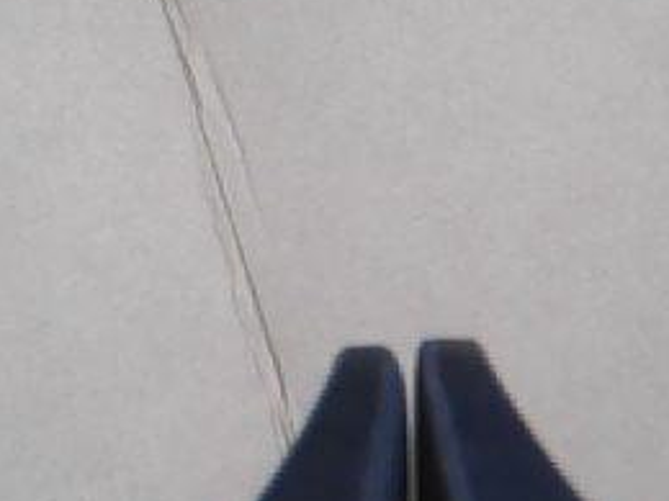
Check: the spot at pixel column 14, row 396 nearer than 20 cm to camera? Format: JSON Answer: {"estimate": false}
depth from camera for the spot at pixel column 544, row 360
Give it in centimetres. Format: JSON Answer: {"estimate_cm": 32.4}
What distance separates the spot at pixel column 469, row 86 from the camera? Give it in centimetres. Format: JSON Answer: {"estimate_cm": 36.7}
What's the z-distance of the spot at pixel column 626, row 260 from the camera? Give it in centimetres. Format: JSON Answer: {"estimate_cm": 33.5}
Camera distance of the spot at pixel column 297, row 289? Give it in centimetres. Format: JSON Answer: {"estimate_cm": 34.0}
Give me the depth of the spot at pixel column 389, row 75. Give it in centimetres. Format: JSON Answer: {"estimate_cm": 37.1}
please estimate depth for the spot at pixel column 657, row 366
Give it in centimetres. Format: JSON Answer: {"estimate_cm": 32.1}
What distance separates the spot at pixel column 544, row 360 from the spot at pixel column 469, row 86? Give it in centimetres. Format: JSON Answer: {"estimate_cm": 8.8}
